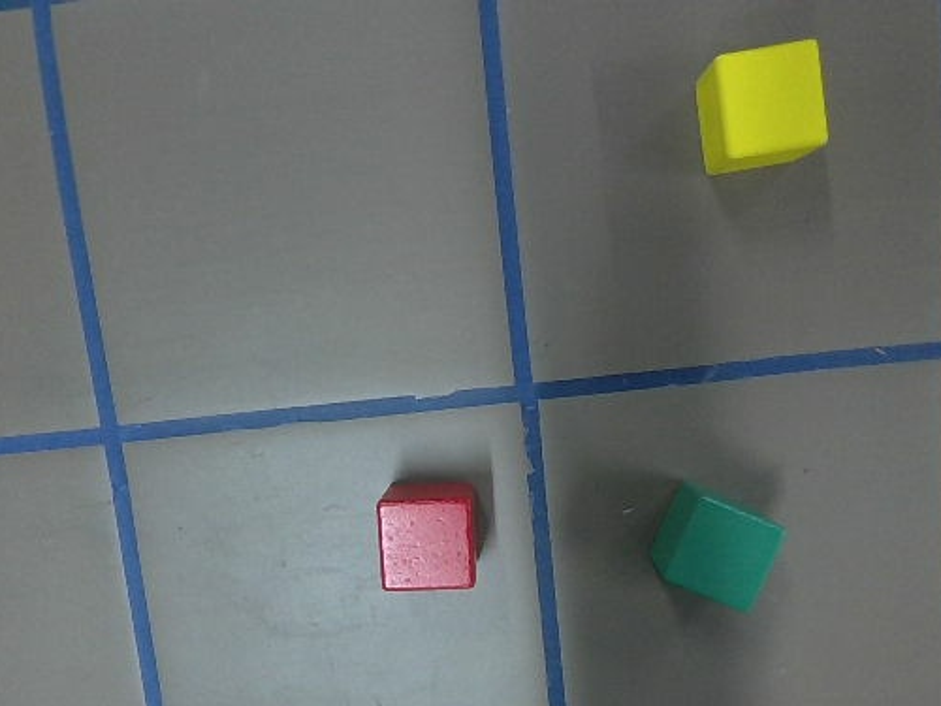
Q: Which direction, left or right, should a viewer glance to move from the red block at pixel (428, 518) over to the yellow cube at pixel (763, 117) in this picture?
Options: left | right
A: right
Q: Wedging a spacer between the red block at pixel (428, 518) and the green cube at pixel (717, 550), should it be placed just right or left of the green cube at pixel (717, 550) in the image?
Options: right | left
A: left
